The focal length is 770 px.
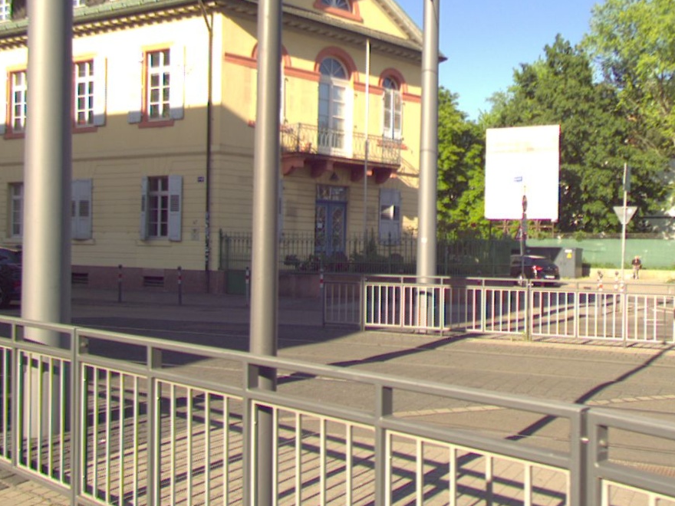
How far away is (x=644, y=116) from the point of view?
55.7 metres

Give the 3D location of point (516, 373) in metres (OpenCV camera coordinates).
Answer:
(2.20, 1.43, 9.27)

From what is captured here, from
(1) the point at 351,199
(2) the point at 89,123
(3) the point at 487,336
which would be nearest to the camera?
(3) the point at 487,336

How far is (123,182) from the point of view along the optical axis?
85.1 feet

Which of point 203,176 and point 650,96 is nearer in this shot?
point 203,176

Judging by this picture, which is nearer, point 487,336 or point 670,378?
point 670,378

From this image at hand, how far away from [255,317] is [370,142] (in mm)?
11021

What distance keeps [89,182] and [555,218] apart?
32.5 meters

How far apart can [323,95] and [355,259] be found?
619cm

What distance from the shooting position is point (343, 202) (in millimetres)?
27643

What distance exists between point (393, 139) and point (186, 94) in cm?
819

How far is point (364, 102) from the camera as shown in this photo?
27.7 meters

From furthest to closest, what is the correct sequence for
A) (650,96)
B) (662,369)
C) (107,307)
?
(650,96) → (107,307) → (662,369)

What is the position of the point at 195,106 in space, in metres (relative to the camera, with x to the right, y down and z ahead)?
(-4.43, -4.47, 24.19)

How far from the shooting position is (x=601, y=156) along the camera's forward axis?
53.1 m

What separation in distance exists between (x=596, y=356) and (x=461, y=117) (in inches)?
2692

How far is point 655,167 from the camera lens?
2129 inches

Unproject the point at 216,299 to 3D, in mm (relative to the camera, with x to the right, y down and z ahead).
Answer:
(-3655, 1366, 23645)

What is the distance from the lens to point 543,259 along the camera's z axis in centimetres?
4342

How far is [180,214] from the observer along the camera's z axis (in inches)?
962

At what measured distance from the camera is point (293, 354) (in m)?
10.9

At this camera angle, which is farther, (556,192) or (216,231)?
(556,192)

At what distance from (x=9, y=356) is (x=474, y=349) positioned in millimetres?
6505
